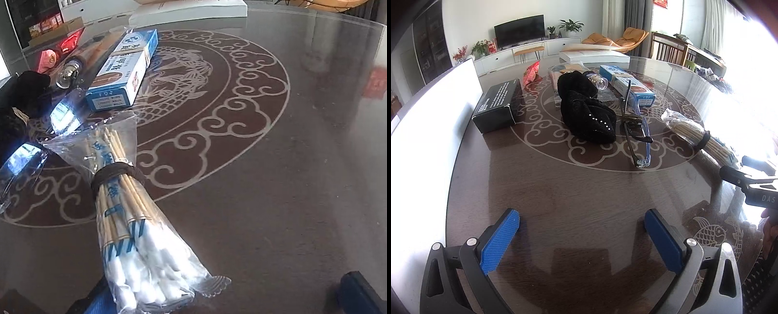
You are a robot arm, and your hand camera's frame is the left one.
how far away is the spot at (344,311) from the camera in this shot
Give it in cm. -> roughly 8.5 centimetres
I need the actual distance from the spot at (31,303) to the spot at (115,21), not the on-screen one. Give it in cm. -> roughly 54.9 centimetres
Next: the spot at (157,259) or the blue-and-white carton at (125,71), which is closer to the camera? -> the spot at (157,259)
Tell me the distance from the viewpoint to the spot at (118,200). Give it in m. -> roughly 0.109 metres
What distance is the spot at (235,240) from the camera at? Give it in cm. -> roughly 12.1 centimetres
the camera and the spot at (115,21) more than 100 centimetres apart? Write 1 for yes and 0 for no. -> 0
